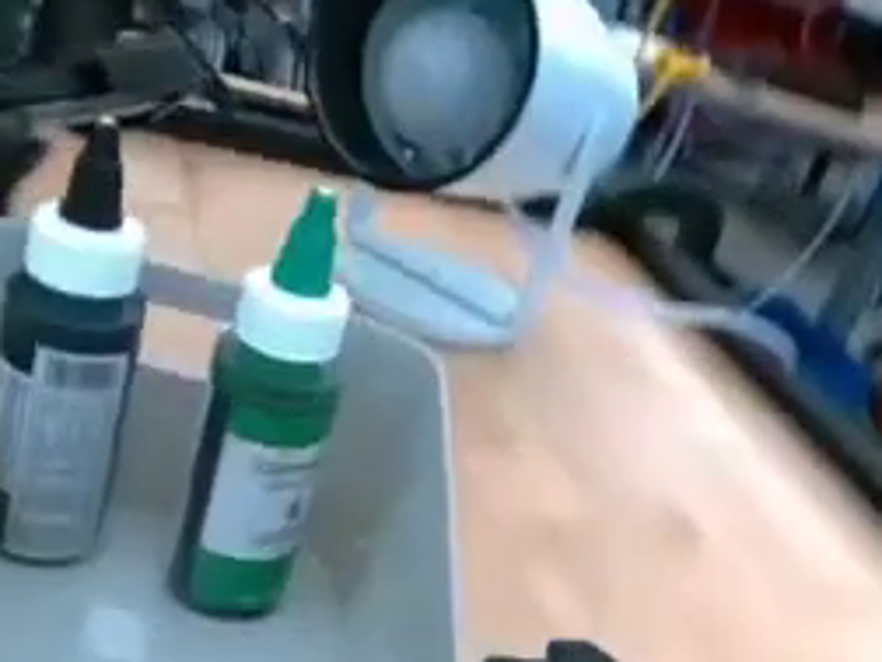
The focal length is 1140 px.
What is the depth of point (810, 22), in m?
4.065
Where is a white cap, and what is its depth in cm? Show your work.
Location: (85, 260)
Endpoints: (26, 242), (143, 264)
Size in the image = sqrt((143 - 26)^2 + (264 - 242)^2) = 119 px
Actual size: about 2.7 cm
Depth = focal length * actual size / size in the image = 1140 * 2.7 / 119 = 25.9 cm
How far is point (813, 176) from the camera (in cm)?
417.8
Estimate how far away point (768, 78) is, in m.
2.569
